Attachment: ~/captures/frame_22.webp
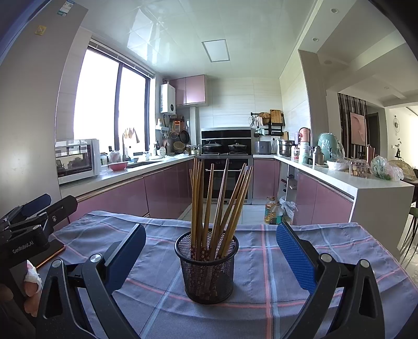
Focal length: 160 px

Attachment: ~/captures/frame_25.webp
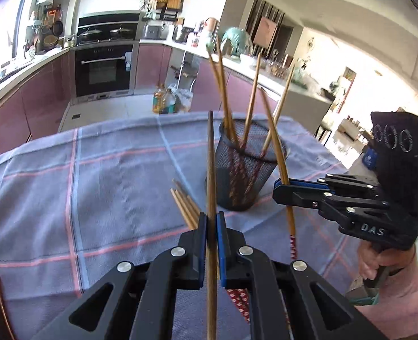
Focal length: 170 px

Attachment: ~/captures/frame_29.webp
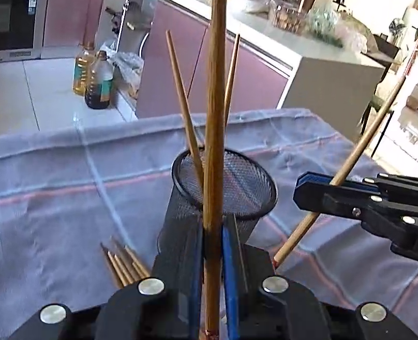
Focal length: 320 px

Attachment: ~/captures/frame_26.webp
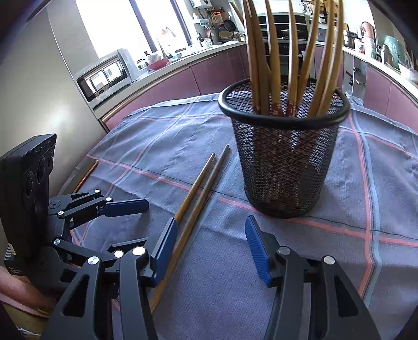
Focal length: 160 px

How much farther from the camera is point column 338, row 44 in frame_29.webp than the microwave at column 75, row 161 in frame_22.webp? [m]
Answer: 0.40 m
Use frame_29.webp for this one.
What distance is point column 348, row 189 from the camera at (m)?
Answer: 0.17 m
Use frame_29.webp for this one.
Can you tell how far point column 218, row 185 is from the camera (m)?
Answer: 0.11 m
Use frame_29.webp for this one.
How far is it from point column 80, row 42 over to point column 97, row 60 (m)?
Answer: 0.73 m
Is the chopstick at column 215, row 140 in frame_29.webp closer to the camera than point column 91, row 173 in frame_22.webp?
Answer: yep
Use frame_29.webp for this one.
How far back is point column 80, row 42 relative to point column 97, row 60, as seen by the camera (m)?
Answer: 0.52 m
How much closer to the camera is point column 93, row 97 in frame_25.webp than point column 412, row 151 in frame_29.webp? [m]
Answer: 1.70 m
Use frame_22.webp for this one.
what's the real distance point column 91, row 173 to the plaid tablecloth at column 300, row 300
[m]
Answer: 1.10 m
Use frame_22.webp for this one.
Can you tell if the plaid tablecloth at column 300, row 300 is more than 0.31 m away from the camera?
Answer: nope
